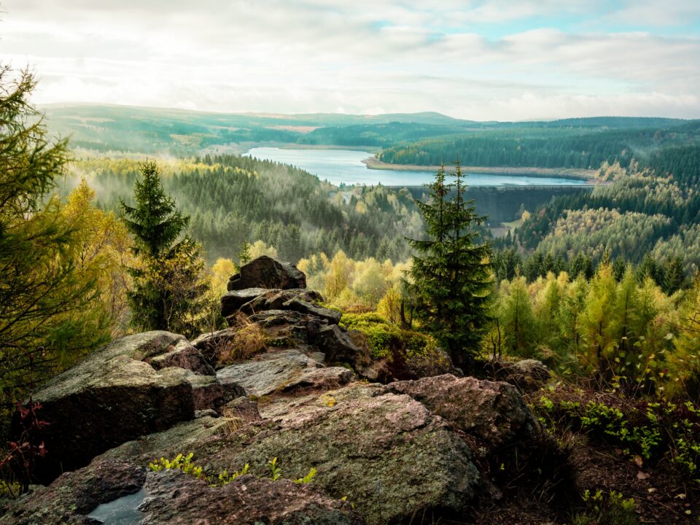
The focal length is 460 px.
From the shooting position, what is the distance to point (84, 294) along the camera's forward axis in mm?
11867

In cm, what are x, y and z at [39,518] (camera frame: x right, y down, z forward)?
(-243, 201, 364)

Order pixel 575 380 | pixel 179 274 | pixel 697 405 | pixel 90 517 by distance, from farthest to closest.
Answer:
pixel 179 274 > pixel 575 380 > pixel 697 405 > pixel 90 517

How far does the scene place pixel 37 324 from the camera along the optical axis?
11.5 m

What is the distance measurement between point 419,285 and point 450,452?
19.1m

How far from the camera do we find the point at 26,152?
401 inches

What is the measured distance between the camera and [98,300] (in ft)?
42.9

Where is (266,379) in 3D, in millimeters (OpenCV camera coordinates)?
(-1730, 2424, 9602)

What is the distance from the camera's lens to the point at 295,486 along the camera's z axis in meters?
3.87

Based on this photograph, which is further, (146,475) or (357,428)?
(357,428)

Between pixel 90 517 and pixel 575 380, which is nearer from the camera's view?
pixel 90 517

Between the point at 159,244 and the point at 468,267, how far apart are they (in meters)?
16.8

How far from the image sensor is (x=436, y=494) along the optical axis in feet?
13.9

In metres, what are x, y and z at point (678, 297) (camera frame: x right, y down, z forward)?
(54.80, 5.90, 77.31)

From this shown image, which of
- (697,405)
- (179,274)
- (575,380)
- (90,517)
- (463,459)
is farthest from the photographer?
(179,274)

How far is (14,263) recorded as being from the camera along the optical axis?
1005 centimetres

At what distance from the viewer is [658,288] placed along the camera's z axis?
75.7 meters

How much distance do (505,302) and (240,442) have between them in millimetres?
42920

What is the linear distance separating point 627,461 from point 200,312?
2254 cm

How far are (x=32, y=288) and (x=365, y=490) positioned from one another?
9.92m

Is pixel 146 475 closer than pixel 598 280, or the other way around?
pixel 146 475

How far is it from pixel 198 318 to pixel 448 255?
13618 mm

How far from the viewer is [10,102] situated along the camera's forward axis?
33.7ft
